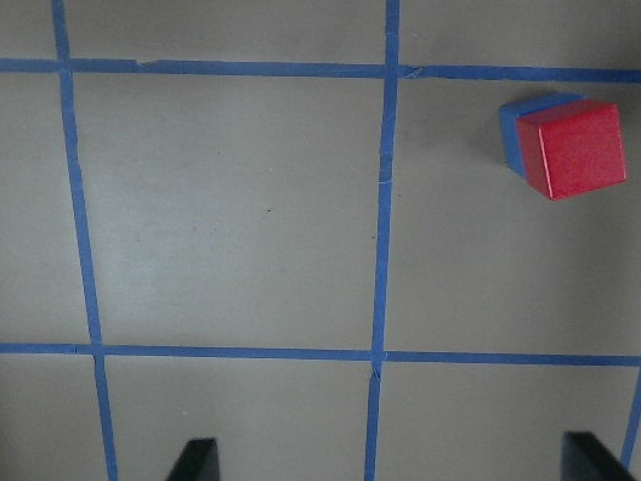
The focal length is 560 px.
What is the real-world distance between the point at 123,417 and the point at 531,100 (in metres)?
0.447

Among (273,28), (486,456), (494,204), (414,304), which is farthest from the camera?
(486,456)

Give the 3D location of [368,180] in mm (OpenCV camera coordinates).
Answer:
(38, -48, 446)

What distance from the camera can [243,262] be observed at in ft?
1.553

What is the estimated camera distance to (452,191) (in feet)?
1.462

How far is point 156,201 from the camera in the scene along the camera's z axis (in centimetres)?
46.1

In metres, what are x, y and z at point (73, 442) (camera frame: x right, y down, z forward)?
(-0.232, 0.190, 0.538)

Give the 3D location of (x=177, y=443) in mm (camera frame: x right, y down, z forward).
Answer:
(-133, 191, 533)

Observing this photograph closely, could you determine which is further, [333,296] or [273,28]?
[333,296]

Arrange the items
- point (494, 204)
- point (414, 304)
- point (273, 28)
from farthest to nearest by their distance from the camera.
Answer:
1. point (414, 304)
2. point (494, 204)
3. point (273, 28)

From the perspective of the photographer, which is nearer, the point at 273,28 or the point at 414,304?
the point at 273,28

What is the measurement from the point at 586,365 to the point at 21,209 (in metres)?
0.499

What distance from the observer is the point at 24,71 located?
434 millimetres

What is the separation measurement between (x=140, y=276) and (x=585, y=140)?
1.175 ft

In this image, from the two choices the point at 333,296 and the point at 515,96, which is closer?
the point at 515,96

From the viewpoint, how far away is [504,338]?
483mm

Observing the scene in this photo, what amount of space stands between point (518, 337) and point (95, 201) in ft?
1.227

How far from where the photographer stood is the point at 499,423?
509 mm

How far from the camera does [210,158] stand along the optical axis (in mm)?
448

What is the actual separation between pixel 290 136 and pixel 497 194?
0.171 meters

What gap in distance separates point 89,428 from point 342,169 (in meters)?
0.339

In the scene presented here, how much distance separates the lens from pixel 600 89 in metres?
0.416

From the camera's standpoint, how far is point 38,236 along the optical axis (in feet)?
1.559
